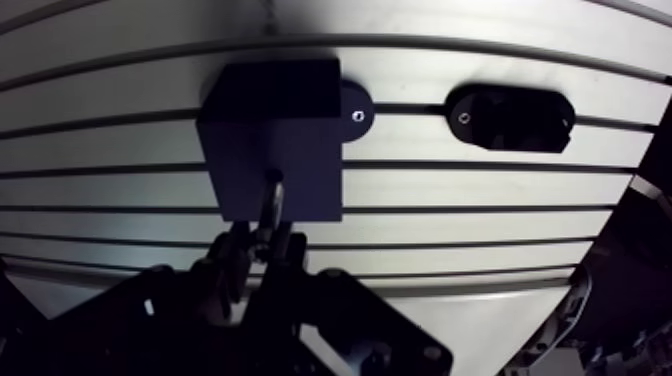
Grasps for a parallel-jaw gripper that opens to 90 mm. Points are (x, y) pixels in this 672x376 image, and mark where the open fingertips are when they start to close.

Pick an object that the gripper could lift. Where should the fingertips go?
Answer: [[513, 154], [527, 69]]

